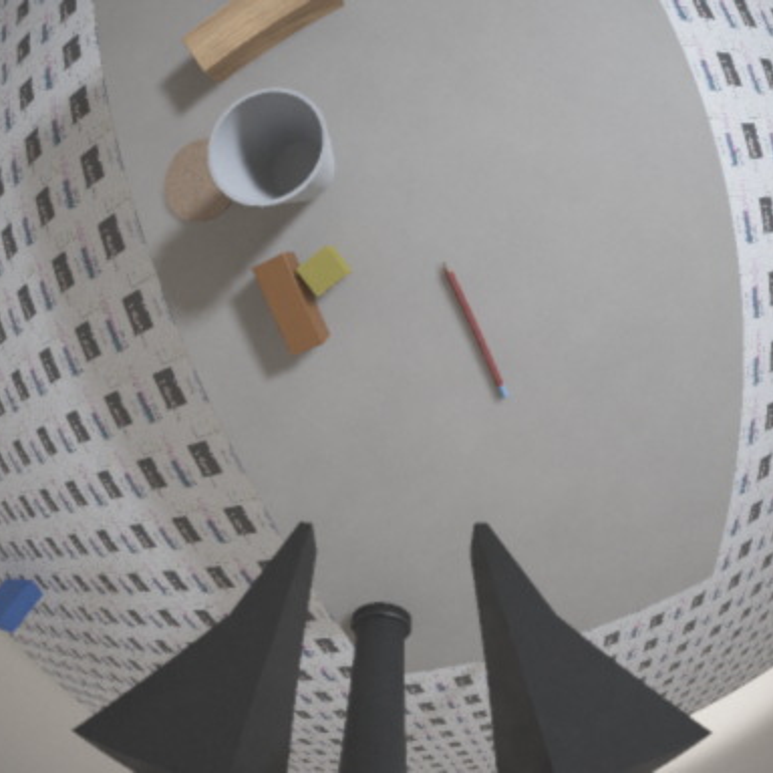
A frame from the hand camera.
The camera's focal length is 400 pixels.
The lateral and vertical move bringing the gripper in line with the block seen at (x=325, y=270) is 5.8 cm left and 5.5 cm up.
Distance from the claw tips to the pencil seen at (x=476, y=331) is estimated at 28.3 cm.
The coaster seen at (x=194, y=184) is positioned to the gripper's left.
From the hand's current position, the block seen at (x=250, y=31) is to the left.
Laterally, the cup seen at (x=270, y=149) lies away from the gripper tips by 11.0 cm left.
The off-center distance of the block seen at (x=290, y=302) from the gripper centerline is 9.0 cm left.
